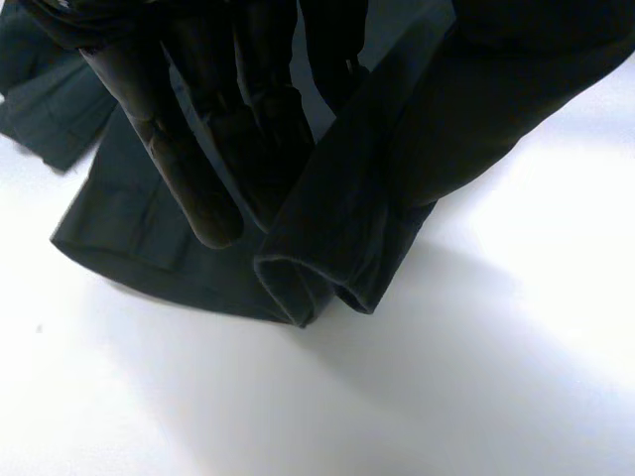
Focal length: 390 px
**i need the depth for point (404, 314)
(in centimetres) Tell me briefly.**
Estimated at 18.7 cm.

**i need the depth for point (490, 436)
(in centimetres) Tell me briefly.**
Estimated at 16.3 cm.

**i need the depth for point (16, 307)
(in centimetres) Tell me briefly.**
Estimated at 25.8 cm.

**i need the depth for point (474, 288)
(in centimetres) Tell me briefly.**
Estimated at 18.7 cm.

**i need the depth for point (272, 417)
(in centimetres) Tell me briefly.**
Estimated at 18.3 cm.

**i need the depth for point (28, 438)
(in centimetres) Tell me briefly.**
Estimated at 21.7 cm.

